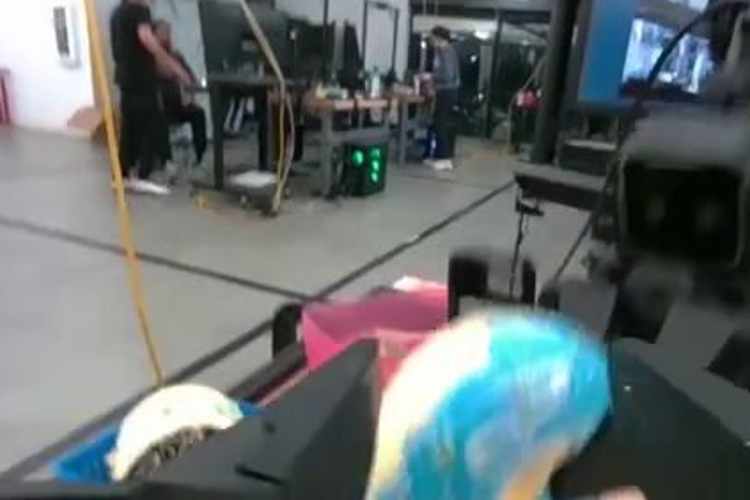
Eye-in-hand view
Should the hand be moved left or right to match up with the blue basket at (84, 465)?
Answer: left
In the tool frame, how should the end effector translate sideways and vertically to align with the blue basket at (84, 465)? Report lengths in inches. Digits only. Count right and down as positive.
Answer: [-9.0, 7.2]
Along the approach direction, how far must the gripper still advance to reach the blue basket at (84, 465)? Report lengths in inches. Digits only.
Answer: 7.4
